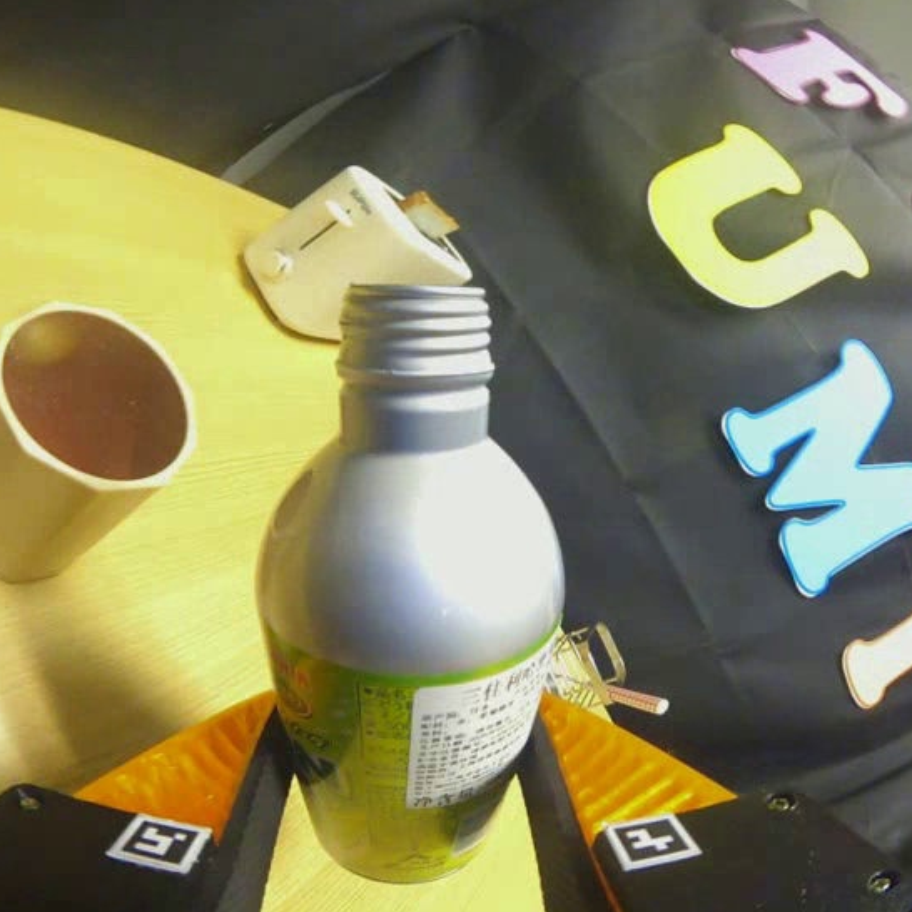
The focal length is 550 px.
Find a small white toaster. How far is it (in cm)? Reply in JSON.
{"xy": [351, 251], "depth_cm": 44.0}
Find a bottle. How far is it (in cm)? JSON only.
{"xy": [410, 595], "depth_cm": 8.3}
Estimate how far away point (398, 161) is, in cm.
80.9
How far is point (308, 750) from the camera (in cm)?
10.7
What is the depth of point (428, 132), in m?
0.782
